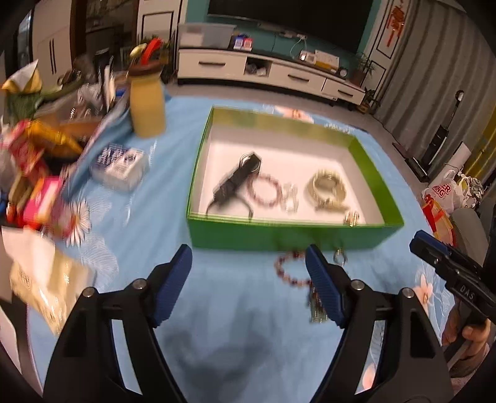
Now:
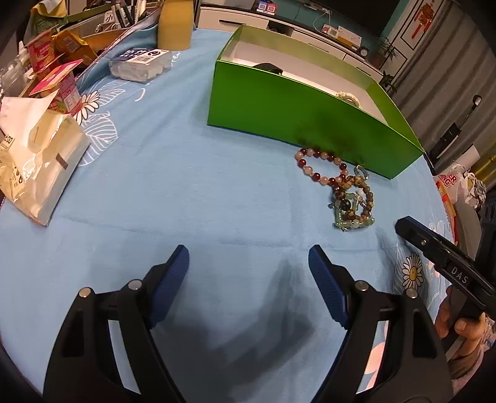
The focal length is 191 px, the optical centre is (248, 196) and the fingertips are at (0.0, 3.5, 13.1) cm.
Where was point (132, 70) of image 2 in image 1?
[113, 180]
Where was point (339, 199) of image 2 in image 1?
[315, 299]
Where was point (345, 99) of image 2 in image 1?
[324, 179]
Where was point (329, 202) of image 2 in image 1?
[306, 301]
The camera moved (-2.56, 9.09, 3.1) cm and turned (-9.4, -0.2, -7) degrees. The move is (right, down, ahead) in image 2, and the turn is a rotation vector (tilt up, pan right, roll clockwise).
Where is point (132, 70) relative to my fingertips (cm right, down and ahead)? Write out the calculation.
Same point in image 1: (113, 180)
Lens distortion: too large to triangulate
Depth ≈ 18.1 cm
Right of the camera ≈ -15.7 cm
Down from the camera ≈ -17.2 cm
Offset = (right, down, depth) - fingertips = (-15.7, -17.2, 18.1) - (0.0, 3.5, 13.1) = (-15.7, -20.7, 5.0) cm
Would the fingertips close on that exact spot? no
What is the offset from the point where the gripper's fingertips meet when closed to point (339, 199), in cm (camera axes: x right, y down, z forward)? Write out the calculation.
Same point in image 1: (315, 299)
Lens distortion: too large to triangulate
Depth ≈ 17.2 cm
Right of the camera ≈ 8.9 cm
Down from the camera ≈ 0.3 cm
Offset = (right, down, depth) - fingertips = (8.9, 0.3, 17.2) - (0.0, 3.5, 13.1) = (8.9, -3.2, 4.1) cm
Would the fingertips close on that exact spot? no
